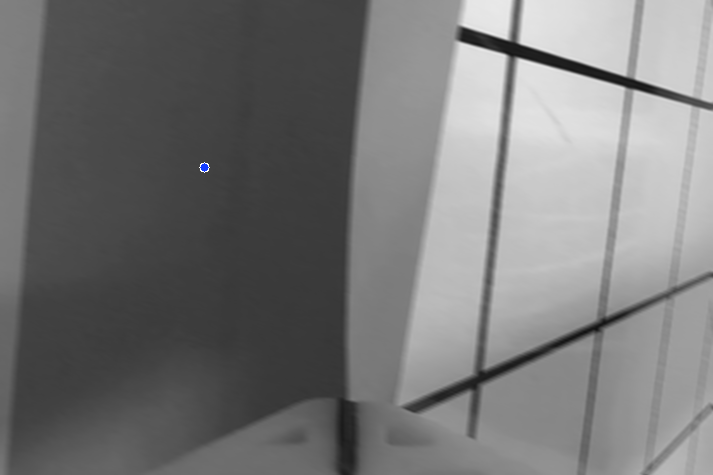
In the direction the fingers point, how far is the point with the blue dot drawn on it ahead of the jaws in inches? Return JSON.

{"answer_in": 1.6}

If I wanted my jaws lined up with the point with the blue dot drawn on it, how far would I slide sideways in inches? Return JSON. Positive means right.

{"right_in": -1.0}

